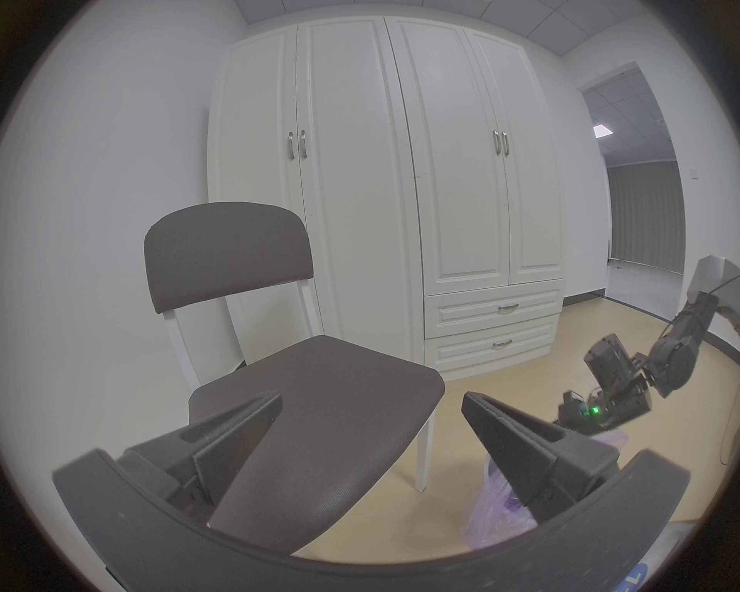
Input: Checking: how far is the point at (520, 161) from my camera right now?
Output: The distance from the camera to the point at (520, 161) comes out to 61.6 centimetres.
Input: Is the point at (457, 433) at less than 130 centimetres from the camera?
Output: yes
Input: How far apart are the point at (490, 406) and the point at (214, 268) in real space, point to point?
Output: The 3D distance between the point at (490, 406) and the point at (214, 268) comes to 46.8 centimetres.
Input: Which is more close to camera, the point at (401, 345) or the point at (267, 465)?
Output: Checking the point at (401, 345) against the point at (267, 465), the one with less depth is the point at (267, 465).
